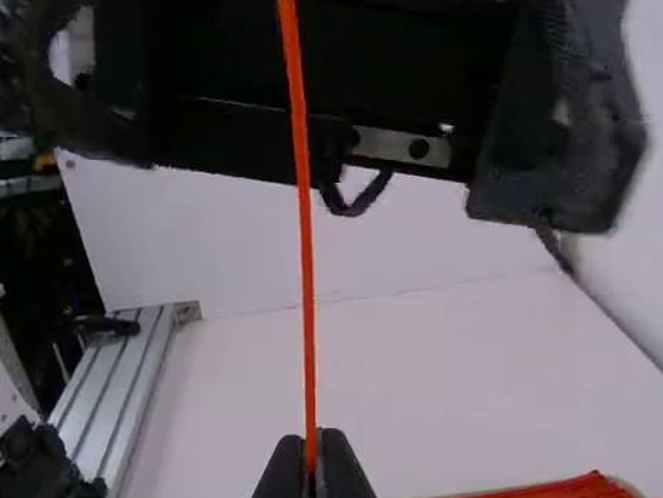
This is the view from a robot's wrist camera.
[INFO] distance from camera to the spot at pixel 529,478: 585 mm.
[INFO] distance from camera to the spot at pixel 225,418: 715 mm.
[INFO] the spot at pixel 254,308 distance to camera: 941 mm.
[INFO] camera depth of the spot at pixel 519,497: 554 mm.
